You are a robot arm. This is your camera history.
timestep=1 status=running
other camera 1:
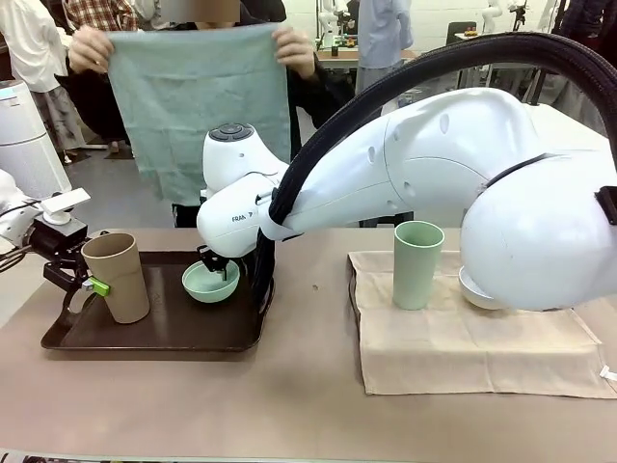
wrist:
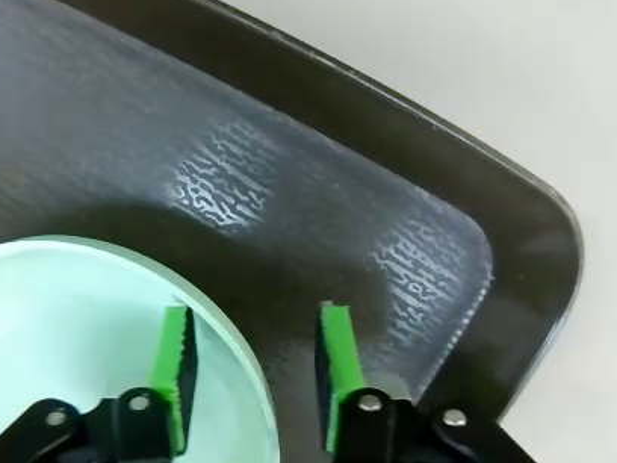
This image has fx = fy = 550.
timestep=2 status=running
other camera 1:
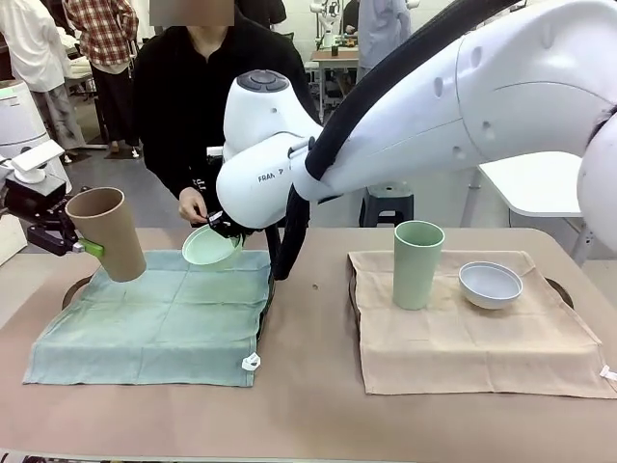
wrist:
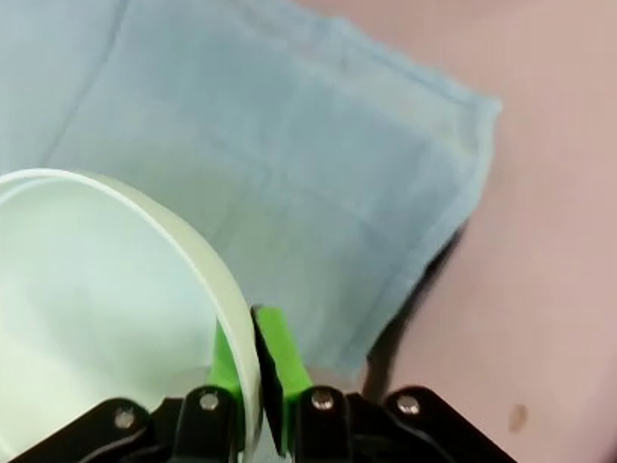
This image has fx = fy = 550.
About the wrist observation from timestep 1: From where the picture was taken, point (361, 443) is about 99 mm away.
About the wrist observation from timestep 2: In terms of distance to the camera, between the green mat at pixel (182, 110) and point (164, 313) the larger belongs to the green mat at pixel (182, 110).
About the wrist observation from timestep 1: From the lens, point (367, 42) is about 171 mm away.
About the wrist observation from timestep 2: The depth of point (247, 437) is 115 mm.
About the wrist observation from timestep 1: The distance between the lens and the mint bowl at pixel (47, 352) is 161 mm.
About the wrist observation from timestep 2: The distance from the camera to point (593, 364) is 277 mm.
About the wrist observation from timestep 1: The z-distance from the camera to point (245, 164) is 174 mm.
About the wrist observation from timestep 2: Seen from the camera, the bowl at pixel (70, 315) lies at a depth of 169 mm.
